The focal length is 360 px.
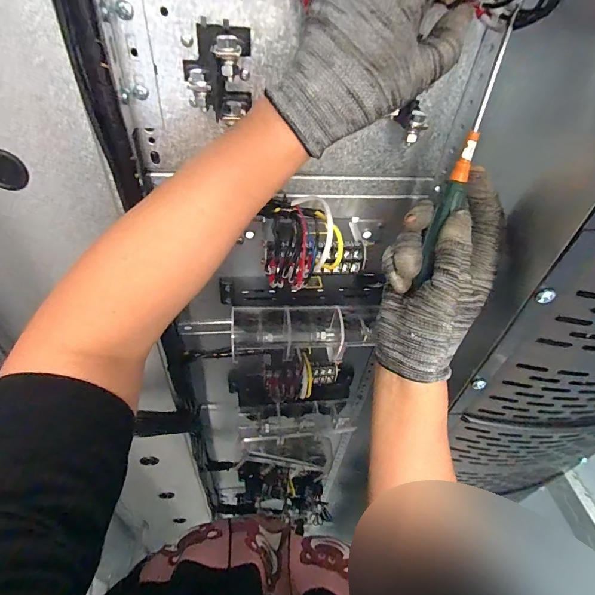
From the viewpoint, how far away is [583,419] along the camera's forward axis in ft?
1.090

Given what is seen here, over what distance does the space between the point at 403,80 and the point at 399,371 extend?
0.659 feet

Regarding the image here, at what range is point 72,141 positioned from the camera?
0.980 ft

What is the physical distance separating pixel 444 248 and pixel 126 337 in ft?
0.775

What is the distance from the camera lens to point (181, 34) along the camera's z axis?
260 millimetres

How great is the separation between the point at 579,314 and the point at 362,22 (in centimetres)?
22.0

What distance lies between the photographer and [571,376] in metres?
0.280

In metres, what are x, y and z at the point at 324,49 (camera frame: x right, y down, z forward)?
(0.015, -0.144, 0.211)

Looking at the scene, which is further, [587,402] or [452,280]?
[587,402]

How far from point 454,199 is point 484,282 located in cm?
6.5

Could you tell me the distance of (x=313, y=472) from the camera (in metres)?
0.707

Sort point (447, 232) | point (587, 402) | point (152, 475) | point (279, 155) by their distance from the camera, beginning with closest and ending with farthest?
point (279, 155)
point (447, 232)
point (587, 402)
point (152, 475)

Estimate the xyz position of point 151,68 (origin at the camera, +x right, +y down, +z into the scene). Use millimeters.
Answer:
(-109, -171, 272)

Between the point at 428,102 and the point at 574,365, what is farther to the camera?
the point at 428,102

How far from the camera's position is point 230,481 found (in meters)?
0.917

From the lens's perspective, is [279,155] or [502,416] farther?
[502,416]

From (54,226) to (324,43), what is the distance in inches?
11.55

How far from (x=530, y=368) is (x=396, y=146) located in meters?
0.221

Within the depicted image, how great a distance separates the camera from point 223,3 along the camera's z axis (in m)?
0.249

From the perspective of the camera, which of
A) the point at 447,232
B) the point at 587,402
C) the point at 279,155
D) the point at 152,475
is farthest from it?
the point at 152,475

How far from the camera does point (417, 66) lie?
21.4 cm

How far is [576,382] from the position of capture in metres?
0.284

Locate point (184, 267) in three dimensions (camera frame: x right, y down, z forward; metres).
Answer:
(-0.078, -0.021, 0.252)
